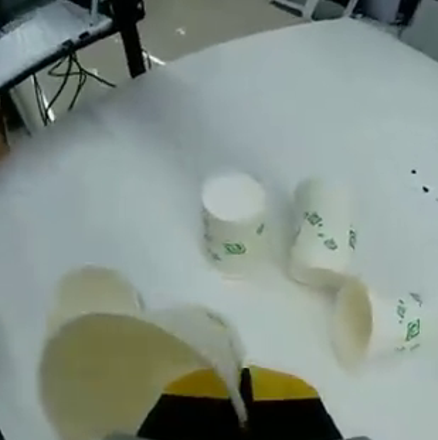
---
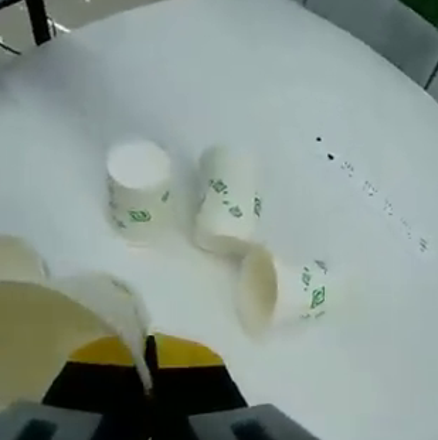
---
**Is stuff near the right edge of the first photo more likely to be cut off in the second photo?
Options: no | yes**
no

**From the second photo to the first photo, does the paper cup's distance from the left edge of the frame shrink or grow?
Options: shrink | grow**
grow

